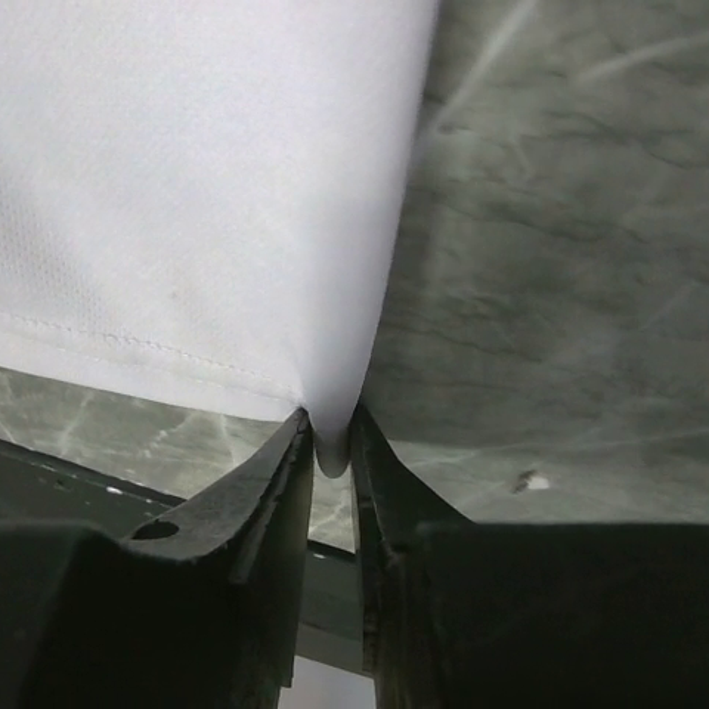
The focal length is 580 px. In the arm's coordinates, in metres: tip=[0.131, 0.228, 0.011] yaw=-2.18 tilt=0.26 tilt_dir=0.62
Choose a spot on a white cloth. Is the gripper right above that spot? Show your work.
White cloth: at (132, 198)
Spot straight below the gripper: (333, 421)
Gap right in the image ≈ -0.039 m
Gap up in the image ≈ 0.059 m
Image right, in the arm's axes = (cos(yaw), sin(yaw)) = (cos(-2.18), sin(-2.18)) = (-0.572, -0.820)
Image up, in the arm's axes = (-sin(yaw), cos(yaw)) = (0.820, -0.572)
Move = gap right × image right + gap up × image up = -0.039 × (-0.572, -0.820) + 0.059 × (0.820, -0.572) = (0.071, -0.002) m
Goal = tip + move = (0.131, 0.228) + (0.071, -0.002) = (0.202, 0.226) m
Distance to move = √(0.071² + (-0.002)²) = 0.071 m
Lined up (within 0.02 m)? 0.071 ≥ 0.02, so no
